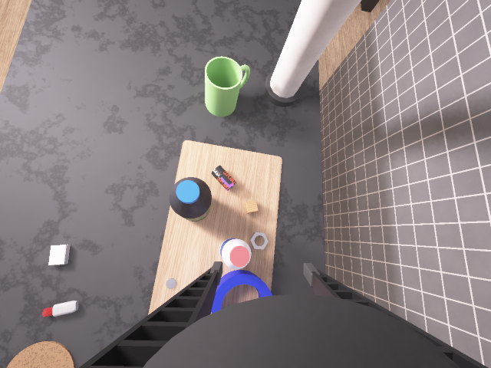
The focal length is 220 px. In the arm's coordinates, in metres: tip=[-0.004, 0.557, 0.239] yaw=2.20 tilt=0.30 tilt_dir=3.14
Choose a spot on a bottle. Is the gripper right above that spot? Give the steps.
Bottle: at (235, 253)
Where the gripper would land: (231, 247)
Error right in the picture ≈ 0.005 m
Error up in the picture ≈ -0.007 m
Picture right, in the arm's axes = (cos(yaw), sin(yaw)) = (cos(2.20), sin(2.20)) = (-0.589, 0.808)
Picture up, in the arm's axes = (-sin(yaw), cos(yaw)) = (-0.808, -0.589)
Move = error right * picture right + error up * picture up = 0.005 * (-0.589, 0.808) + (-0.007) * (-0.808, -0.589) = (0.003, 0.008) m
Goal = tip + move = (-0.004, 0.557) + (0.003, 0.008) = (-0.001, 0.565) m
Length of the move = sqrt(0.003^2 + 0.008^2) = 0.009 m
Lined up (within 0.02 m)? 0.009 < 0.02, so yes
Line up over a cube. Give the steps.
Cube: at (251, 206)
Where the gripper would land: (231, 247)
Error right in the picture ≈ 0.046 m
Error up in the picture ≈ 0.074 m
Picture right, in the arm's axes = (cos(yaw), sin(yaw)) = (cos(2.20), sin(2.20)) = (-0.589, 0.808)
Picture up, in the arm's axes = (-sin(yaw), cos(yaw)) = (-0.808, -0.589)
Move = error right * picture right + error up * picture up = 0.046 * (-0.589, 0.808) + 0.074 * (-0.808, -0.589) = (-0.087, -0.006) m
Goal = tip + move = (-0.004, 0.557) + (-0.087, -0.006) = (-0.091, 0.551) m
Length of the move = sqrt((-0.087)^2 + (-0.006)^2) = 0.087 m
Lined up to begin with (within 0.02 m)? 0.087 >= 0.02, so no
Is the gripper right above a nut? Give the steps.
Nut: at (263, 243)
Where the gripper would land: (231, 247)
Error right in the picture ≈ 0.073 m
Error up in the picture ≈ 0.002 m
Picture right, in the arm's axes = (cos(yaw), sin(yaw)) = (cos(2.20), sin(2.20)) = (-0.589, 0.808)
Picture up, in the arm's axes = (-sin(yaw), cos(yaw)) = (-0.808, -0.589)
Move = error right * picture right + error up * picture up = 0.073 * (-0.589, 0.808) + 0.002 * (-0.808, -0.589) = (-0.045, 0.058) m
Goal = tip + move = (-0.004, 0.557) + (-0.045, 0.058) = (-0.049, 0.615) m
Length of the move = sqrt((-0.045)^2 + 0.058^2) = 0.073 m
Lined up (within 0.02 m)? 0.073 >= 0.02, so no
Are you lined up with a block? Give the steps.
Block: at (59, 254)
Where the gripper would land: (231, 247)
Error right in the picture ≈ -0.289 m
Error up in the picture ≈ -0.018 m
Picture right, in the arm's axes = (cos(yaw), sin(yaw)) = (cos(2.20), sin(2.20)) = (-0.589, 0.808)
Picture up, in the arm's axes = (-sin(yaw), cos(yaw)) = (-0.808, -0.589)
Move = error right * picture right + error up * picture up = -0.289 * (-0.589, 0.808) + (-0.018) * (-0.808, -0.589) = (0.185, -0.223) m
Goal = tip + move = (-0.004, 0.557) + (0.185, -0.223) = (0.181, 0.334) m
Length of the move = sqrt(0.185^2 + (-0.223)^2) = 0.290 m
Lined up (within 0.02 m)? 0.290 >= 0.02, so no
